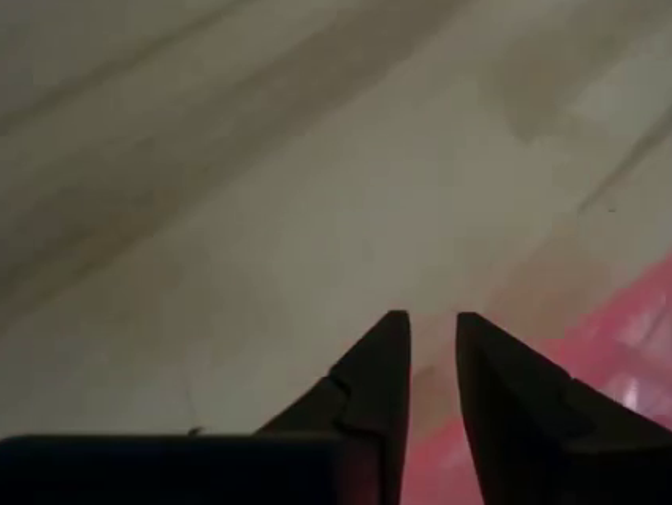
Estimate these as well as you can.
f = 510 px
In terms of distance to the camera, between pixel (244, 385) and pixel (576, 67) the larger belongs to pixel (576, 67).
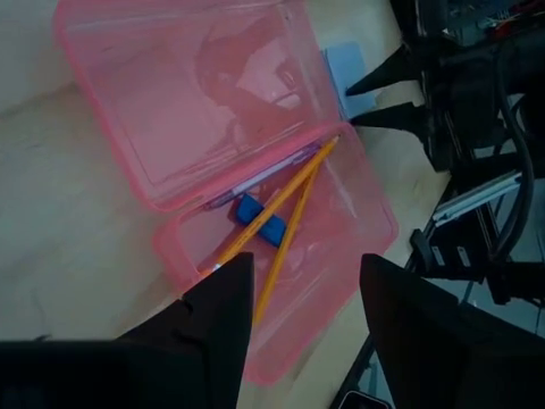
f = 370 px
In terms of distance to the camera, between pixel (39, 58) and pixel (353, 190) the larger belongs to pixel (353, 190).
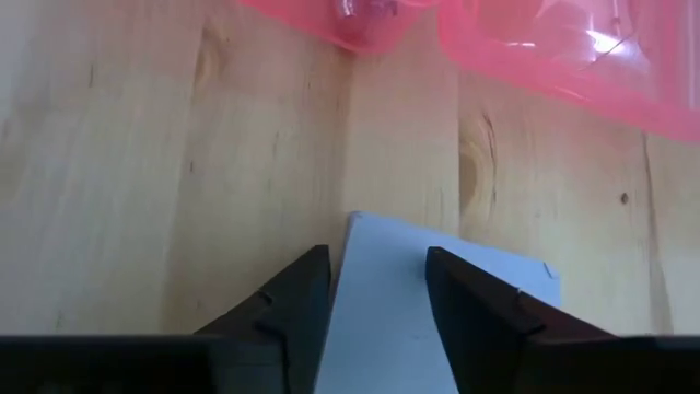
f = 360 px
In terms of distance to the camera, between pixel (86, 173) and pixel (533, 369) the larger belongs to pixel (86, 173).
